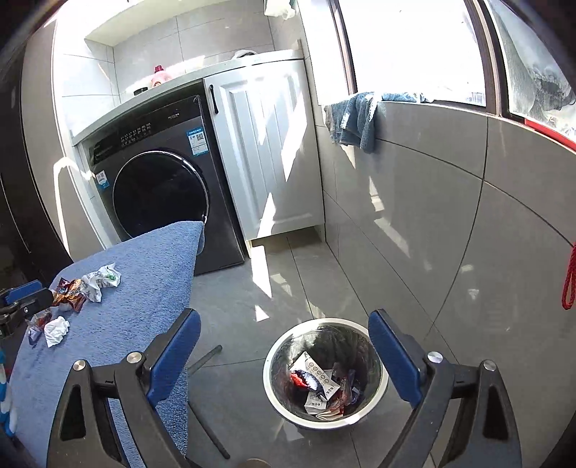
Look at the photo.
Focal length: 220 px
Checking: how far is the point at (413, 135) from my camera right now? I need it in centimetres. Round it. 30
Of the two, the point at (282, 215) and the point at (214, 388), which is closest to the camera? point at (214, 388)
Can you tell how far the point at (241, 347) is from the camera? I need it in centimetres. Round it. 74
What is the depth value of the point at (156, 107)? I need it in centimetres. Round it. 64
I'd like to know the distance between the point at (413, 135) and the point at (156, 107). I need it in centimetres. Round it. 90
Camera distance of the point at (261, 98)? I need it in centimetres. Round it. 72
